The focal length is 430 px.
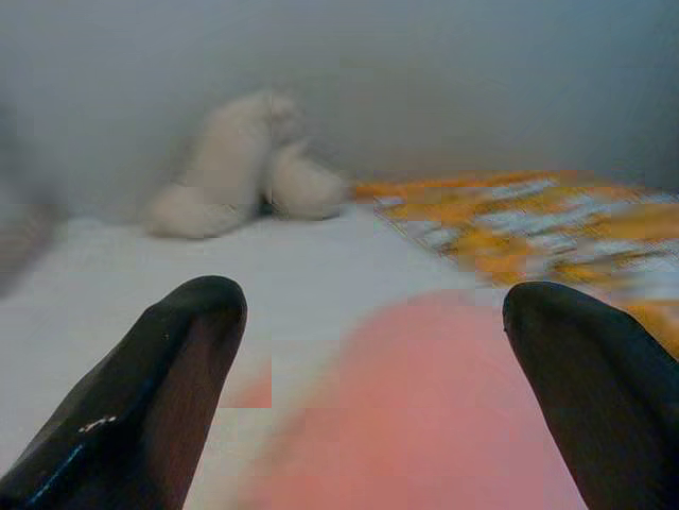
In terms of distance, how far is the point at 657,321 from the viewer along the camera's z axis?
0.508 metres

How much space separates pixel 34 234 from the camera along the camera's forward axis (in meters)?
0.903

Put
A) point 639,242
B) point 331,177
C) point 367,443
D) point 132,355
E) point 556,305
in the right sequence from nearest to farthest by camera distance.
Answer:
point 132,355 < point 556,305 < point 367,443 < point 639,242 < point 331,177

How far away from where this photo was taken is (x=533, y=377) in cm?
9.4

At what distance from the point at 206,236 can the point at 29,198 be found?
39.2cm

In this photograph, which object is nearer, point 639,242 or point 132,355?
point 132,355

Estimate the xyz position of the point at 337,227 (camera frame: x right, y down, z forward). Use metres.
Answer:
(-0.015, -0.064, 0.990)

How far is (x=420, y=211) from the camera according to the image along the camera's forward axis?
1.048 meters

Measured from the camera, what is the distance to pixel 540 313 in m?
0.091

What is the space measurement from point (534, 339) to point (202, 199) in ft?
3.116

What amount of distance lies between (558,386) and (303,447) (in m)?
0.208

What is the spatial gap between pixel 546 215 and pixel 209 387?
106.6cm

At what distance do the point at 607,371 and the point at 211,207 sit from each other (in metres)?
0.962

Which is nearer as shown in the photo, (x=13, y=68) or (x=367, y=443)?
(x=367, y=443)

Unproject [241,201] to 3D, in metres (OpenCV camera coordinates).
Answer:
(-0.237, -0.126, 0.998)

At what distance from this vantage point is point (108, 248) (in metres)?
0.915

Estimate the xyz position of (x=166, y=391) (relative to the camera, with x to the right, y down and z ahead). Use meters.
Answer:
(-0.027, 0.020, 0.064)

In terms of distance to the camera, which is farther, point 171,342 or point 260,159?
point 260,159

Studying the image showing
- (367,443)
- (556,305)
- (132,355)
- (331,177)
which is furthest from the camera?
(331,177)

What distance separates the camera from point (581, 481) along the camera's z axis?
76 millimetres

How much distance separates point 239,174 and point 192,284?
92.9 cm

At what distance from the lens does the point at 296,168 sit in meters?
1.019

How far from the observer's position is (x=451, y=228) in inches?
36.85
